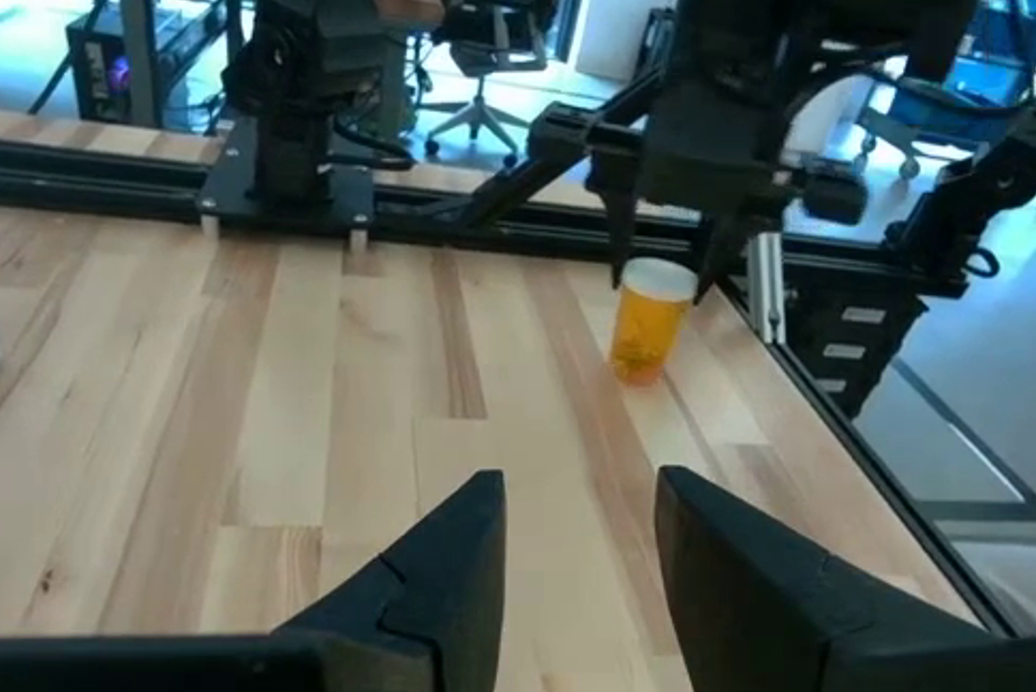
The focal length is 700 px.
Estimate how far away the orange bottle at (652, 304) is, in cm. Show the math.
Physical size ≈ 8.2 cm
Opposite edges: (633, 383), (664, 260)
Apparent size = sqrt((664 - 633)^2 + (383 - 260)^2) = 127 px
Depth = focal length * physical size / apparent size = 700 * 8.2 / 127 = 45.2 cm
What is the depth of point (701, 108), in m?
0.329
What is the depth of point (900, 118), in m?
4.131
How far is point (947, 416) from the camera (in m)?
2.182
